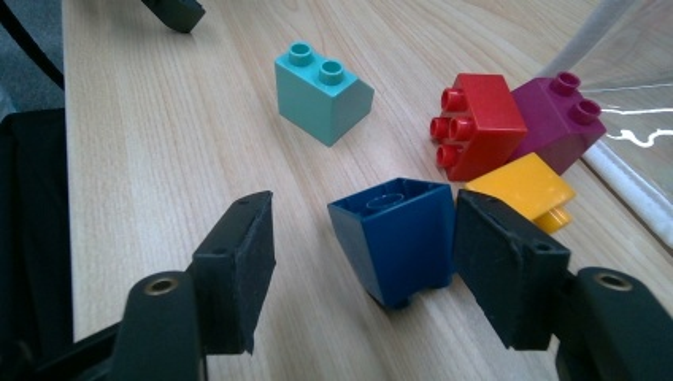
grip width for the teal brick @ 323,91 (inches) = 2
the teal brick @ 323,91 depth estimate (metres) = 0.13
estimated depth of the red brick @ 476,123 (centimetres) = 12
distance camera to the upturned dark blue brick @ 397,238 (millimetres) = 103
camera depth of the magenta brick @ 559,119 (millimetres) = 132
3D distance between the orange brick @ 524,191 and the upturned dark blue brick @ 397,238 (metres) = 0.04
